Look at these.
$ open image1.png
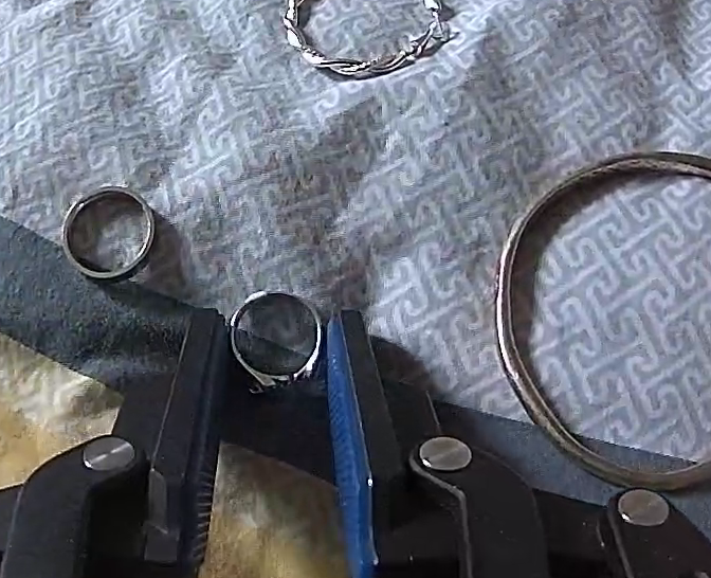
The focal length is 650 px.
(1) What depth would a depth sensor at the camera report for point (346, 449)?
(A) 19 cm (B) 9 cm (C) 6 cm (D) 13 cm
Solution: (B)
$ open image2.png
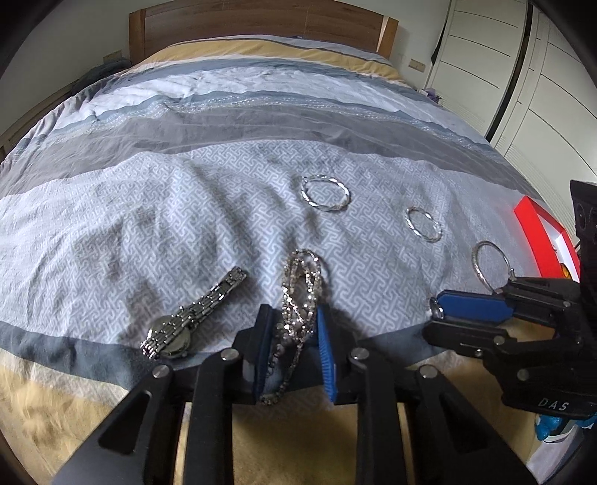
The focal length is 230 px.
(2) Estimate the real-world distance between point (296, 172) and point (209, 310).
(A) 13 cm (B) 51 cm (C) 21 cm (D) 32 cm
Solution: (A)
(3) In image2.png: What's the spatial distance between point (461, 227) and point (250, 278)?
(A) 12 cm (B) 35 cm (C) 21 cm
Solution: (C)
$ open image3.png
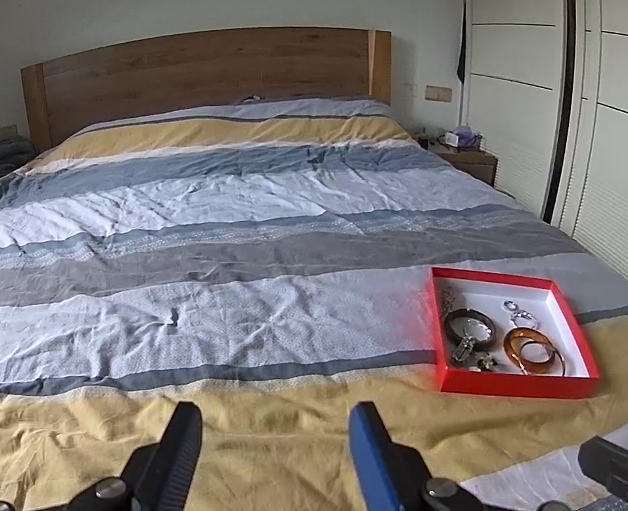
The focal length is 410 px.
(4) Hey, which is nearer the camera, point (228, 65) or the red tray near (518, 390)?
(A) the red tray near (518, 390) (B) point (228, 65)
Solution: (A)
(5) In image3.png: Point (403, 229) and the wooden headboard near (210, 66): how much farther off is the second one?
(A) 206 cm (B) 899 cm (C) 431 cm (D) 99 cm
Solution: (D)
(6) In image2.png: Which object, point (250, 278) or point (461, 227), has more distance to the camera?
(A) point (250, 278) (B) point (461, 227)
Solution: (B)
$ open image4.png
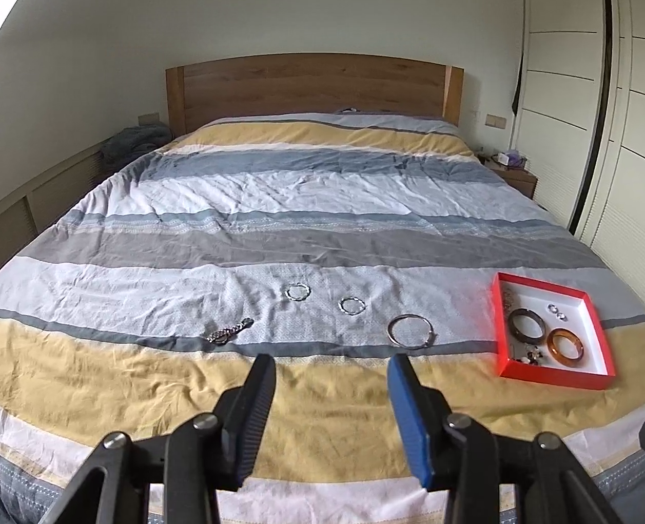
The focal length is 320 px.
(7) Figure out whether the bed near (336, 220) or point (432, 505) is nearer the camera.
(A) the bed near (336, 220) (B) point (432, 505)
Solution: (B)
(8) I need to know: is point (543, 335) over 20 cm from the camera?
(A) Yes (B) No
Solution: (A)
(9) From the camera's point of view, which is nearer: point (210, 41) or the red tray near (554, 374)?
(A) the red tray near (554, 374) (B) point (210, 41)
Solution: (A)
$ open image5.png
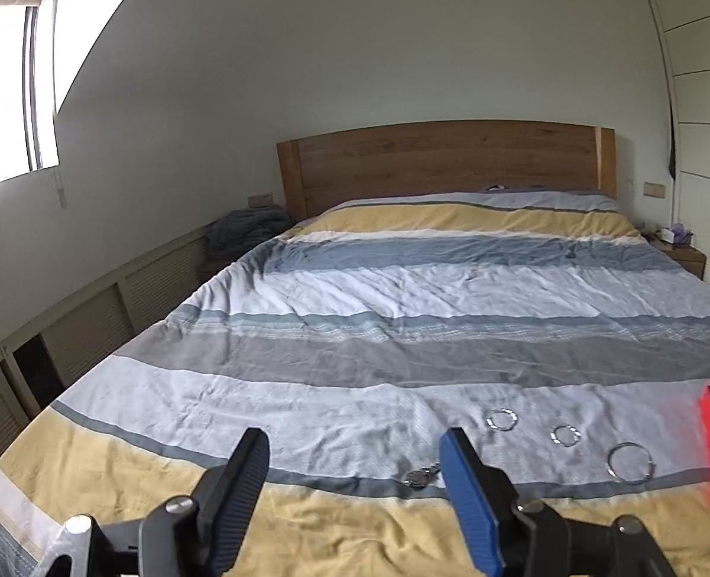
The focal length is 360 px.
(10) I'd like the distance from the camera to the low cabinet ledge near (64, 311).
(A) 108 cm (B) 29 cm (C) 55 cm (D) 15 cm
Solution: (A)
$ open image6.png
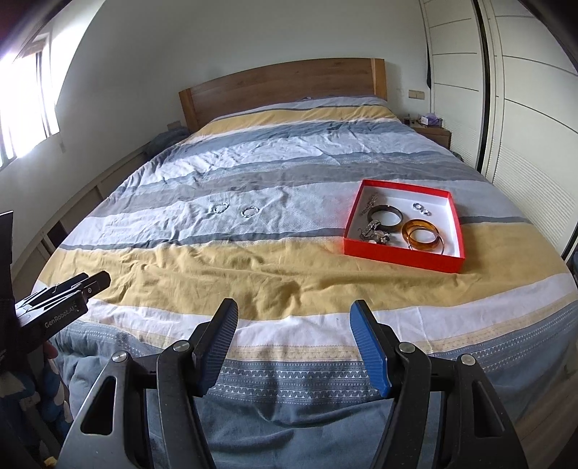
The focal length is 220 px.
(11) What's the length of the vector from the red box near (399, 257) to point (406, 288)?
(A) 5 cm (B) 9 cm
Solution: (A)
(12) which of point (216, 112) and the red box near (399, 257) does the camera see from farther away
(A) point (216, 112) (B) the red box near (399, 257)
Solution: (A)
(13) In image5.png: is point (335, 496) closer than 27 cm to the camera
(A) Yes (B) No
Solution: (B)
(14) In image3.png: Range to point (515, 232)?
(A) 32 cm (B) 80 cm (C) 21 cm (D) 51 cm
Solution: (B)
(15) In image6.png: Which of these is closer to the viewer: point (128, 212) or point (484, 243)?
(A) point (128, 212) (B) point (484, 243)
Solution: (B)
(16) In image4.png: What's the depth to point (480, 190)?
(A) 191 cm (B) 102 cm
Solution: (B)
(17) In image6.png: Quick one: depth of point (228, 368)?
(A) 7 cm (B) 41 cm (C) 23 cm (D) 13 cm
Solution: (C)
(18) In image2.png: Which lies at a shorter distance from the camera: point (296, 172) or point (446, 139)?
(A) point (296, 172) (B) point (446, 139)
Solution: (A)
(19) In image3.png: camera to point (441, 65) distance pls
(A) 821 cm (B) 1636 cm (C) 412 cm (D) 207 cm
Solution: (D)
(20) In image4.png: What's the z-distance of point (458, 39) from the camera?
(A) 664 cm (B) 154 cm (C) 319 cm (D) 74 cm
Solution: (B)
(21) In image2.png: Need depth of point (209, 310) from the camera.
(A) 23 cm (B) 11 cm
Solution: (B)
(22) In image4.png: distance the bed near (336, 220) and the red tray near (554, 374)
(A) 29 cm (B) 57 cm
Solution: (B)
